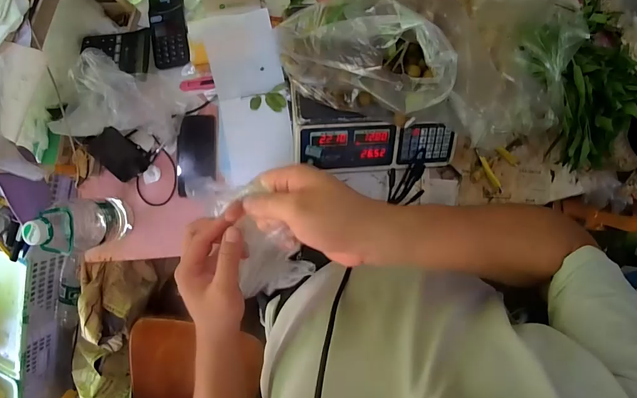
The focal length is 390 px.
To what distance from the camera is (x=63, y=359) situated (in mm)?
1274

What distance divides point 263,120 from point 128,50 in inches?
11.77

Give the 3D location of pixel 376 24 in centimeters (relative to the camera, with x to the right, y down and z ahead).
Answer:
(7.3, -19.5, 40.6)

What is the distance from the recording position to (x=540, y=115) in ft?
2.431

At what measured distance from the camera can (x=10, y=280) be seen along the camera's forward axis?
89.6cm

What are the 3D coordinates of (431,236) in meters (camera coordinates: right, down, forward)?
(0.101, 0.033, 0.331)

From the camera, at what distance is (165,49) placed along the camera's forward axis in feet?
2.309

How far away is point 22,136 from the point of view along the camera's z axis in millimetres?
510

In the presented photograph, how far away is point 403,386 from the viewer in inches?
10.57

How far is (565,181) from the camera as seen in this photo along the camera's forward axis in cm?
89.5

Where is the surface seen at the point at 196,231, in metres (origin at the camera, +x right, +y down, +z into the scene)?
(-0.136, 0.037, 0.418)

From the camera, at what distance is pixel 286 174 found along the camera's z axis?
1.153ft

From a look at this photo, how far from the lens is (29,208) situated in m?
0.487

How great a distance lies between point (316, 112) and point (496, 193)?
477 millimetres

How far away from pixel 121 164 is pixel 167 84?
0.189 metres
